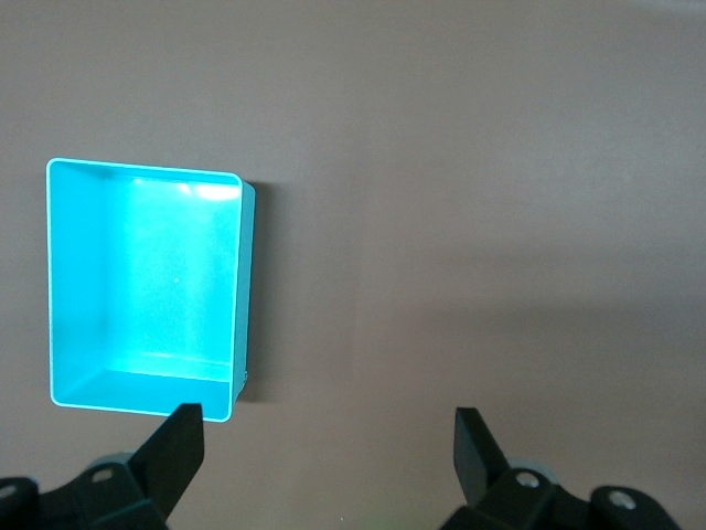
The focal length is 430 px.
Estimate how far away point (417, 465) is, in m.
0.671
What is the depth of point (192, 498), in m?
0.686
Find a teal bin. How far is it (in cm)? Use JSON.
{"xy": [150, 243], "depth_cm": 62.9}
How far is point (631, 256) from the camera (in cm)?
62.0
